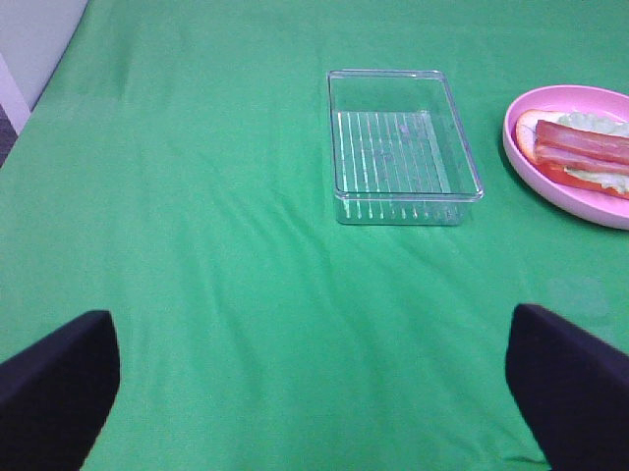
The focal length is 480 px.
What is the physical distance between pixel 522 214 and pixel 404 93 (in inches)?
7.56

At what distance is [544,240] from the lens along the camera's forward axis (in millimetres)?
466

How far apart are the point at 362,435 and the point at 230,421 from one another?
9.4 cm

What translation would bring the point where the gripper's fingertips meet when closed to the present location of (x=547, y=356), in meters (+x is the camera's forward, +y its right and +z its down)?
(-0.017, 0.050, -0.001)

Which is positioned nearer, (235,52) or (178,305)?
(178,305)

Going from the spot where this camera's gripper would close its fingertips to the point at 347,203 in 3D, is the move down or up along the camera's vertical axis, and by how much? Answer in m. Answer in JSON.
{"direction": "up", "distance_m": 0.041}

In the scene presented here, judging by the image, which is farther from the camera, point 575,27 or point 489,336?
point 575,27

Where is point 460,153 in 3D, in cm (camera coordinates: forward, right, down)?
(48.4, 14.7, -6.0)

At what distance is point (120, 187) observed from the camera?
0.484 metres

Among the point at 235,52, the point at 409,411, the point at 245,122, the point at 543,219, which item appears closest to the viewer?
the point at 409,411

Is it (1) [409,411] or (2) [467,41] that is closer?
(1) [409,411]

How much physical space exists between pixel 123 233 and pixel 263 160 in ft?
0.524

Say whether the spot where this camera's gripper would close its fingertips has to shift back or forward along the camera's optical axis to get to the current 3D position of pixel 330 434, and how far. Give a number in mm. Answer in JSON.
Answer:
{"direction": "forward", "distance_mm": 224}

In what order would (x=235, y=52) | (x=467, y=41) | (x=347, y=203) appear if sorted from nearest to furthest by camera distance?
(x=347, y=203) → (x=235, y=52) → (x=467, y=41)

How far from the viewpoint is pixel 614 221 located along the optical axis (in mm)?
461

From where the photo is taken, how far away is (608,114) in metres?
0.575

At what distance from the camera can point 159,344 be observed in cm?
38.2

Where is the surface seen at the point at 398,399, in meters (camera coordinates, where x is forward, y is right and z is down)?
(0.363, 0.064, 0.138)

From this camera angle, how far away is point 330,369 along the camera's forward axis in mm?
375

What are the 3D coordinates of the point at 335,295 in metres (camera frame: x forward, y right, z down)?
(0.416, 0.020, 0.070)

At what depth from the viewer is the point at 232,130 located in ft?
1.799

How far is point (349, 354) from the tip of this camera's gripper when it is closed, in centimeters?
27.6

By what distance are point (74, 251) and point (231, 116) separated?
22.9cm

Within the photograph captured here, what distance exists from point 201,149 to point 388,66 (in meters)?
0.280

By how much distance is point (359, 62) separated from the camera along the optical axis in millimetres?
646

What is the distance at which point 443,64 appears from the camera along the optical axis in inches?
25.63
